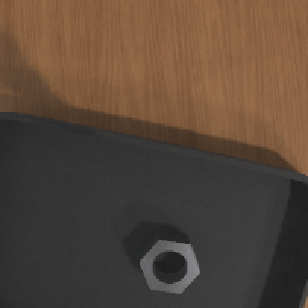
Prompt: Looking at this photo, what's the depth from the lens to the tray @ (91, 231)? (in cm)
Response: 24.6 cm

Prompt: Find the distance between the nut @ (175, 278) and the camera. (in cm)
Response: 23.7 cm

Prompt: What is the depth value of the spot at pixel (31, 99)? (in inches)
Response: 9.6 in

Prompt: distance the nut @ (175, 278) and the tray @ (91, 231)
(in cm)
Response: 6.0 cm

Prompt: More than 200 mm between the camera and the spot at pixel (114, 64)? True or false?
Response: true

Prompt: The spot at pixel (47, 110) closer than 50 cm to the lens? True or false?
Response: true

